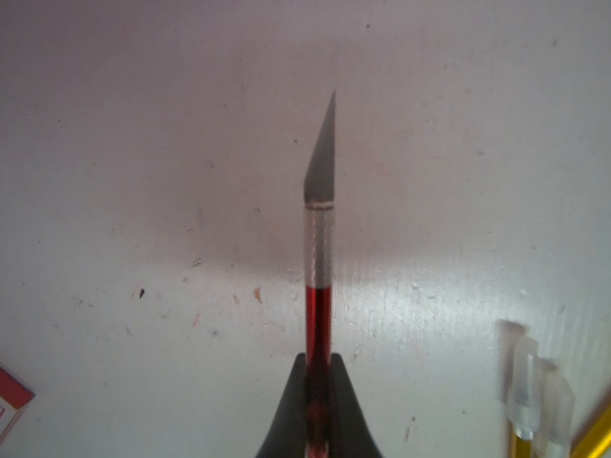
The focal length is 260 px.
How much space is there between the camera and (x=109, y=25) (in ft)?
0.357

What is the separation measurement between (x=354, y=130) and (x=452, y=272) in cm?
7.2

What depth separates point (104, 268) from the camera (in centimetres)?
14.2

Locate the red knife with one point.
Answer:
(318,317)

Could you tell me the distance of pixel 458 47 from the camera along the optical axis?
3.51 inches

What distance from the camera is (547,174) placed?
9.4 centimetres

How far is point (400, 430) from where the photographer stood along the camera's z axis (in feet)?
0.454

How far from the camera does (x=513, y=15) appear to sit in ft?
0.276

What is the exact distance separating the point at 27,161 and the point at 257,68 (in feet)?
0.413

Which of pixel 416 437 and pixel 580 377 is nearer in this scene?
pixel 580 377

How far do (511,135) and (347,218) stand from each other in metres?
0.069

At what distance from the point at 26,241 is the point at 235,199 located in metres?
0.124

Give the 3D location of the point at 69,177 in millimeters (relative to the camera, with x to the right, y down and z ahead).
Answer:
(-116, -24, 131)

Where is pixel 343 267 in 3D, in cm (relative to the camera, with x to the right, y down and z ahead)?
(1.8, 1.7, 11.9)

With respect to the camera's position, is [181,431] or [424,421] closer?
[424,421]

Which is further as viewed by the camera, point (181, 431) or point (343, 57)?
point (181, 431)

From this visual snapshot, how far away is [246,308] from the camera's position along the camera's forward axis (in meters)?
0.134

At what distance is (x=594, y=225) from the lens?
96mm
